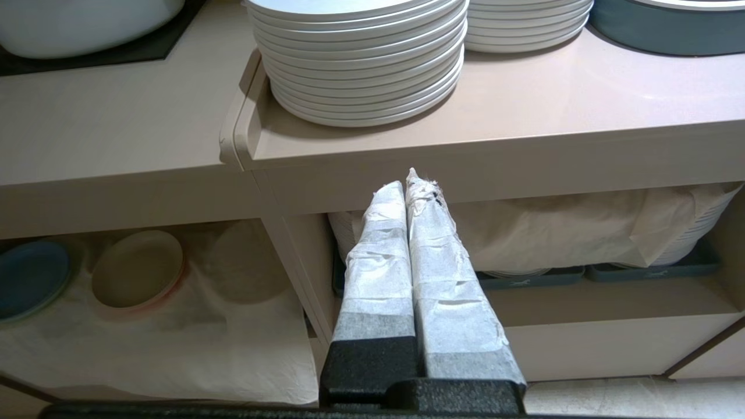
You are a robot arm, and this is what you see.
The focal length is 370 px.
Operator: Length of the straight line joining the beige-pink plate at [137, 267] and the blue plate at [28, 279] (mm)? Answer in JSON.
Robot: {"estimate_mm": 254}
